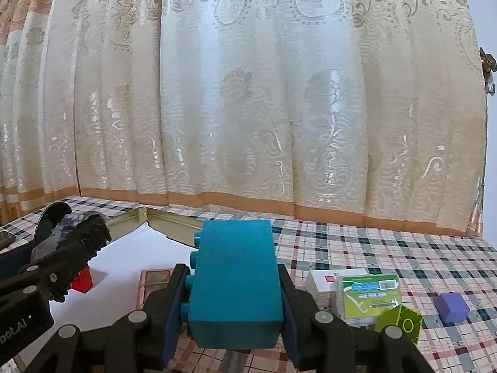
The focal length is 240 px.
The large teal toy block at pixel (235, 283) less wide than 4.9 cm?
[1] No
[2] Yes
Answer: [2] Yes
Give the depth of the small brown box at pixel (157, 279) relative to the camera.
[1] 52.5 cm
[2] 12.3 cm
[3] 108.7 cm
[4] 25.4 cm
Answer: [4] 25.4 cm
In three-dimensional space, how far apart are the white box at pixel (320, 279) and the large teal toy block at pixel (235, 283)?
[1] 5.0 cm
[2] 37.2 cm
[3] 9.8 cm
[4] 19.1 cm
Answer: [4] 19.1 cm
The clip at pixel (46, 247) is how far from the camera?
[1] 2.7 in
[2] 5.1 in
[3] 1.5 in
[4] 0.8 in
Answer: [2] 5.1 in
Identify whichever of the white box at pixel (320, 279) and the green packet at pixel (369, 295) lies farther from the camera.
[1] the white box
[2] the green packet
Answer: [1] the white box
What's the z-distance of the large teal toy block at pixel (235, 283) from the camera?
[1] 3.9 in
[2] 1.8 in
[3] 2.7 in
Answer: [1] 3.9 in
